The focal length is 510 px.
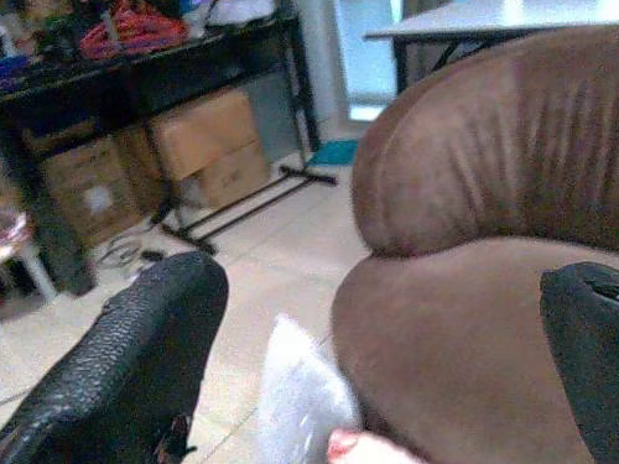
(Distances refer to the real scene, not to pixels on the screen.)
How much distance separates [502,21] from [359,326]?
2.419ft

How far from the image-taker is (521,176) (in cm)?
87.7

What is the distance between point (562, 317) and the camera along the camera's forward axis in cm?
9.0

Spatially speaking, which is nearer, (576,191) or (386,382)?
(386,382)

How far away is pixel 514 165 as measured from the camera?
2.876 feet

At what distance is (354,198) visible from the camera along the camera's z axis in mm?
917

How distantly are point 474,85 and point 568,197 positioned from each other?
256mm

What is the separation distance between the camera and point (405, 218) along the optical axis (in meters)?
0.891

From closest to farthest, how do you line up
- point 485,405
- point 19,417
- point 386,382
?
point 19,417 → point 485,405 → point 386,382

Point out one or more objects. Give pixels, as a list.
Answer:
- dark shelf (129, 73)

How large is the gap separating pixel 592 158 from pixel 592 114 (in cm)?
7.3

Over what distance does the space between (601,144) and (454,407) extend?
1.648ft

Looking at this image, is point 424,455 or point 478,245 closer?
point 424,455

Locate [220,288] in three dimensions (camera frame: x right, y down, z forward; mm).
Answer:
(-17, 11, 101)

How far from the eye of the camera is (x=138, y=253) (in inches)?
75.24

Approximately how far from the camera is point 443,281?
2.658ft

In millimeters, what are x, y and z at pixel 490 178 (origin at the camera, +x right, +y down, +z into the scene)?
(328, -96, 892)

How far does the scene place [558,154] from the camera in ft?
2.741
